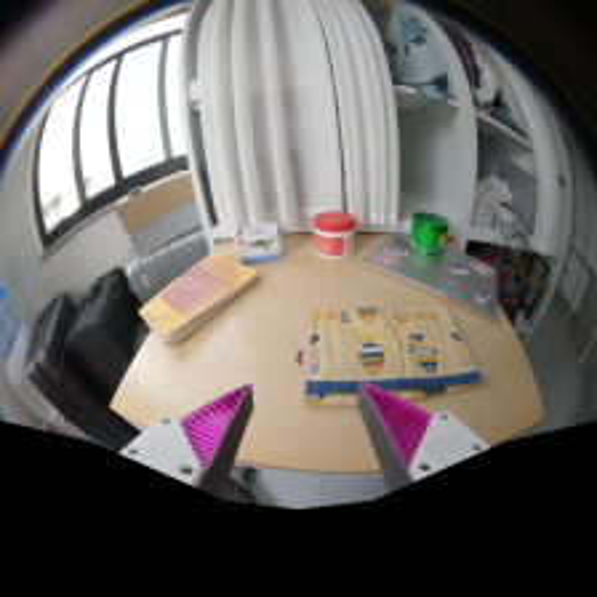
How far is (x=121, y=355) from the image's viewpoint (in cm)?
65.0

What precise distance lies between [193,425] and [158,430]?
0.019 meters

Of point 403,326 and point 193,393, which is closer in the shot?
point 193,393

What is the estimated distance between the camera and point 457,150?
0.474 metres

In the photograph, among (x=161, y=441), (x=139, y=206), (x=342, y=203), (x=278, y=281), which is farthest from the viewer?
(x=139, y=206)

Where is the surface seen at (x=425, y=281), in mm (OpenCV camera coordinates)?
(249, -33, 413)

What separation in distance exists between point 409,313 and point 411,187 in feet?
2.814

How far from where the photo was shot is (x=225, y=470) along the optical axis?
0.079 meters

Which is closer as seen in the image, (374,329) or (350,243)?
(374,329)

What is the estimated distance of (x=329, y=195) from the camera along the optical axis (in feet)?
1.840

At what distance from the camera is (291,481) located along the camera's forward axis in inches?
29.98

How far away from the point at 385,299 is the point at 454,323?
137 mm

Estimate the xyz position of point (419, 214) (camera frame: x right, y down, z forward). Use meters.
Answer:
(0.282, -0.194, 0.467)

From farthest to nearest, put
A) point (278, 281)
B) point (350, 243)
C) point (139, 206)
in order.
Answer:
point (139, 206) → point (350, 243) → point (278, 281)

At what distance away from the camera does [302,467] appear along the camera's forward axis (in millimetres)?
205

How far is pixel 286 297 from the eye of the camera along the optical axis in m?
0.440

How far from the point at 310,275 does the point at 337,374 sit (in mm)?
247

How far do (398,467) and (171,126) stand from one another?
4.585 feet

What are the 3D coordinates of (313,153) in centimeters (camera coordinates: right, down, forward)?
(3.5, -35.9, 49.9)

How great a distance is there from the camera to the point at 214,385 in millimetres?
300

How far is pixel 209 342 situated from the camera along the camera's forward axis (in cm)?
36.6

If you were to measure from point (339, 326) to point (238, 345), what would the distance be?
0.536 feet

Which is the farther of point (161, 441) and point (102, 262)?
point (102, 262)
